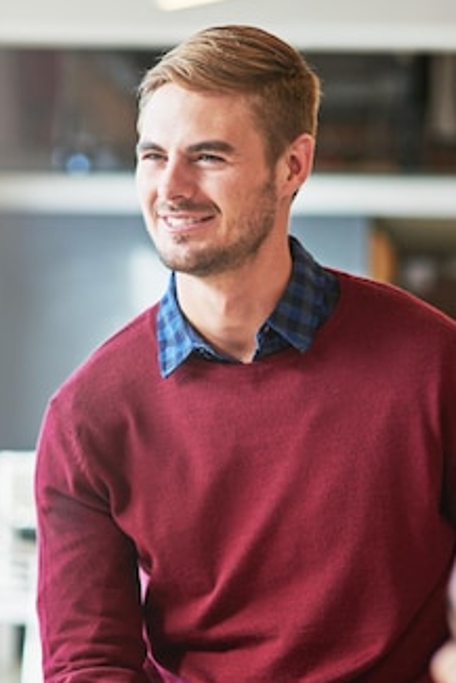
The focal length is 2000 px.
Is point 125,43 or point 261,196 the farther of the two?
point 125,43

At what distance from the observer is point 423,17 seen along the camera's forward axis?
9.91 metres

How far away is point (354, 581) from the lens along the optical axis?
2165 mm

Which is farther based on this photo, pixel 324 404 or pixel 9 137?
pixel 9 137

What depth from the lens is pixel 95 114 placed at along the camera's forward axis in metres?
10.6

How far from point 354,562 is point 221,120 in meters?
0.52

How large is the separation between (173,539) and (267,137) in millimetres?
474

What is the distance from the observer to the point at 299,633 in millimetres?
2157

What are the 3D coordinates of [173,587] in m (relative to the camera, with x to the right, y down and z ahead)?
(-0.06, 0.28, 2.25)

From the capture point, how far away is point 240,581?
2198 mm

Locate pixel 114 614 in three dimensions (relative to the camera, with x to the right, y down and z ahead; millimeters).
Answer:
(-129, 310, 2268)

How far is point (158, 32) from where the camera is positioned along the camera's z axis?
395 inches

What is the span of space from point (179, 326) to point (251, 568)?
0.98 feet

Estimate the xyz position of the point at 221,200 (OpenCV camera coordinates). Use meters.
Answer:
(-0.01, -0.16, 2.28)

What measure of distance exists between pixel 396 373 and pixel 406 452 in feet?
0.30

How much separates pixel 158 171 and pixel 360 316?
0.28 metres

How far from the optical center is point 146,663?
2328 millimetres

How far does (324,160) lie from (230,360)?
882 cm

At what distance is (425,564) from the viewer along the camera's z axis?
86.0 inches

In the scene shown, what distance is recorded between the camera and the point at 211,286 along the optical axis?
231 centimetres

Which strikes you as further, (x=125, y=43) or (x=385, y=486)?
(x=125, y=43)
